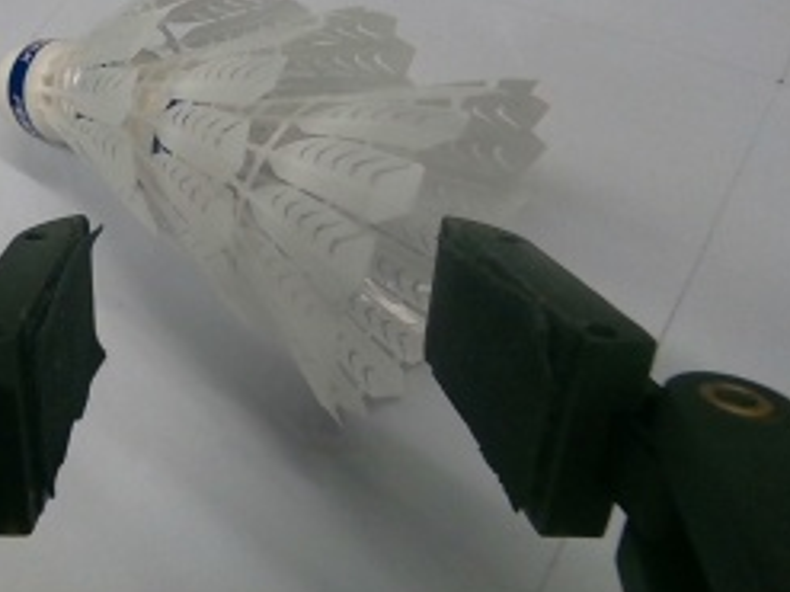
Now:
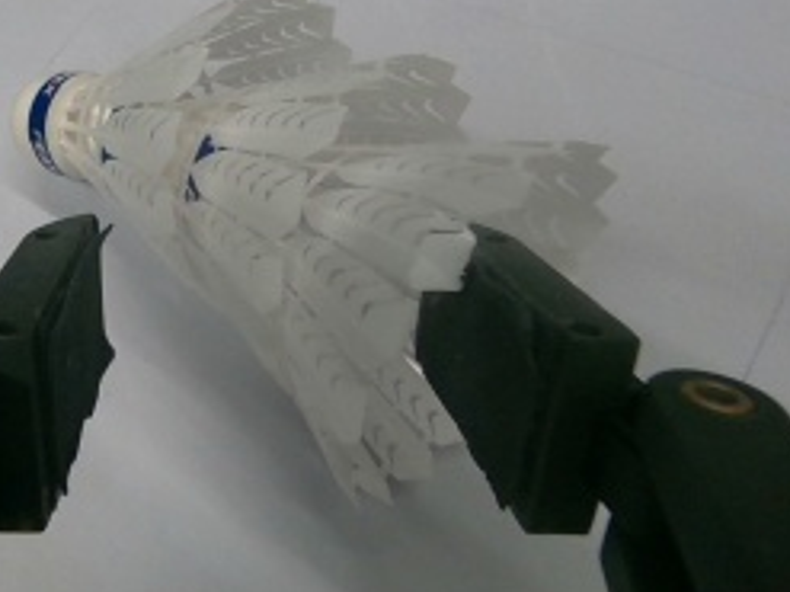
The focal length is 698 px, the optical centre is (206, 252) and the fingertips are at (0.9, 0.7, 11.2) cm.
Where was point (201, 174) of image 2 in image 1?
[162, 127]
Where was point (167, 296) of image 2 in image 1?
[140, 249]
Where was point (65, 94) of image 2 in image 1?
[41, 61]
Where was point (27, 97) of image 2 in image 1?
[6, 65]
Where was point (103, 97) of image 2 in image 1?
[74, 62]
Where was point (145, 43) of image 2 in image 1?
[111, 9]
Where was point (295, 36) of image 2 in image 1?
out of view
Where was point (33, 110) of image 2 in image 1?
[12, 76]
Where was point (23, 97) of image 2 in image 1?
[3, 65]
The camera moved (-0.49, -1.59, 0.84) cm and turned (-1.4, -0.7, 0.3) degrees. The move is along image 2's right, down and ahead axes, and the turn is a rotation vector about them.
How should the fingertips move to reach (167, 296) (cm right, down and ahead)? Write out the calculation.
Match in image 1: (140, 249)
Lens distortion: small
Corrected for the turn = (140, 249) rotated by (1.4, 0.7, -0.3) degrees = (149, 232)
Disparity in y = 232 − 296 = -64 px
Pixels from centre = 232 − 252 = -20 px
Depth = (focal length × move down − pixels from centre × move ahead) ÷ disparity = (698 × (-1.59) − (-20) × 0.84) ÷ (-64) = (-1109.82 − (-16.8)) ÷ (-64) = -1093.02 ÷ (-64) = 17.1 cm
Right of the camera = (x − centre x) × depth ÷ focal length = (167 − 206) × 17.1 ÷ 698 = -1.0 cm
Down from the camera = (y − centre y) × depth ÷ focal length = (296 − 252) × 17.1 ÷ 698 = 1.1 cm
Offset = (right, down, depth) − fingertips = (-1.0, 1.1, 17.1) − (0.9, 0.7, 11.2) = (-1.9, 0.4, 5.9) cm
Between the fingers? no
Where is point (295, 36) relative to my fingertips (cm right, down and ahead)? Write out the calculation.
Match in image 1: out of view, so can't triangulate
Estimated depth ≈ 13.0 cm
Right of the camera = (x − centre x) × depth ÷ focal length = (295 − 206) × 13.0 ÷ 698 = 1.7 cm
Down from the camera = (y − centre y) × depth ÷ focal length = (36 − 252) × 13.0 ÷ 698 = -4.0 cm
Offset = (right, down, depth) − fingertips = (1.7, -4.0, 13.0) − (0.9, 0.7, 11.2) = (0.8, -4.7, 1.8) cm
Between the fingers? no
